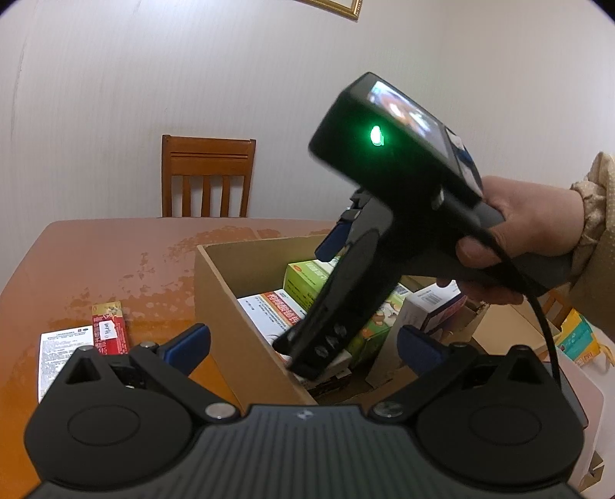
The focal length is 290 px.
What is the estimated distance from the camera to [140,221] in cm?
54.7

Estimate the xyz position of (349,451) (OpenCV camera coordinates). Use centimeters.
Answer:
(0.9, 3.9, 4.8)

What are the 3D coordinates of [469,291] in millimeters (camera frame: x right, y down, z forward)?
(109, 23, 169)

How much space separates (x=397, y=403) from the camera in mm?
64

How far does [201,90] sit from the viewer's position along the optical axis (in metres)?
0.925

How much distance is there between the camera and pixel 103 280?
13.52 inches

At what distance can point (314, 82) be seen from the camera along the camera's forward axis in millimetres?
1103

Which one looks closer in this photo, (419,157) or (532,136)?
(419,157)

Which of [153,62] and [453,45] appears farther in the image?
[453,45]

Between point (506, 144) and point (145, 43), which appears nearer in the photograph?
point (145, 43)

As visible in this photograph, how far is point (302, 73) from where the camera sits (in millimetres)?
1058

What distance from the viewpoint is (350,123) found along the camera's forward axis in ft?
0.328

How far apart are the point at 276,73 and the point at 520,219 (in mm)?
1181

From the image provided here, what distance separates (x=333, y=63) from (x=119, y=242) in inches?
45.42

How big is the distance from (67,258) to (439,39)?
6.291ft

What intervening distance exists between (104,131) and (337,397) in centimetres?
114.7

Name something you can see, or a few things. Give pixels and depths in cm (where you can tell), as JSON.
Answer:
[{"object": "open cardboard box", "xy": [215, 284], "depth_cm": 25.0}, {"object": "yellow-and-teal package", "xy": [577, 338]}, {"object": "orange table", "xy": [115, 261], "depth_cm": 39.1}]

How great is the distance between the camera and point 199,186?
1.077 m
